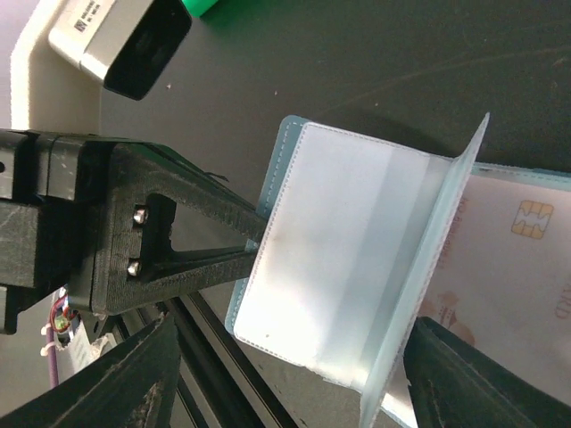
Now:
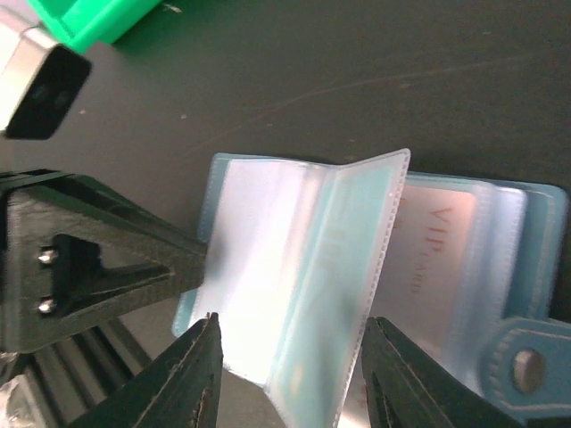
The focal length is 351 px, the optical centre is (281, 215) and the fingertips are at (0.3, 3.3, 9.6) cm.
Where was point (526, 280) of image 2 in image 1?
out of view
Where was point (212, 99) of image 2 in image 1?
[309, 75]
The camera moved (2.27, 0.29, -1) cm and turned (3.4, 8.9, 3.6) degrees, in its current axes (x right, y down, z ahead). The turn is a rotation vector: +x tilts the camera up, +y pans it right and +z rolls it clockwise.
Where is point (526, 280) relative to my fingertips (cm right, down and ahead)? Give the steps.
Same point in image 1: out of view, so can't triangulate
Estimated depth ~ 10.6 cm
Right of the camera = (x - centre x) * depth / focal length = (526 - 281) * 10.6 / 351 = 7.4 cm
Down from the camera = (y - centre y) * depth / focal length = (280 - 215) * 10.6 / 351 = 2.0 cm
Offset = (right, down, depth) - fingertips = (7.4, 2.0, 10.6) - (0.3, 3.3, 9.6) = (7.1, -1.3, 1.0) cm
Between the fingers? no
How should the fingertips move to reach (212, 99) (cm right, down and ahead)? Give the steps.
Same point in image 1: (309, 75)
Lens distortion: small
Without the rotation = (309, 75) rotated by (-3.4, -8.9, -3.6) degrees = (246, 99)
Parallax in x = 246 - 212 = 34 px
Pixels from centre = 246 - 281 = -35 px
Depth = (focal length * move right - pixels from centre * move ahead) / parallax = (351 * 2.27 - (-35) * (-1)) / 34 = (796.77 - 35) / 34 = 761.77 / 34 = 22.4 cm
Right of the camera = (x - centre x) * depth / focal length = (212 - 281) * 22.4 / 351 = -4.4 cm
Down from the camera = (y - centre y) * depth / focal length = (99 - 215) * 22.4 / 351 = -7.4 cm
Offset = (right, down, depth) - fingertips = (-4.4, -7.4, 22.4) - (0.3, 3.3, 9.6) = (-4.7, -10.7, 12.8) cm
Between the fingers? no
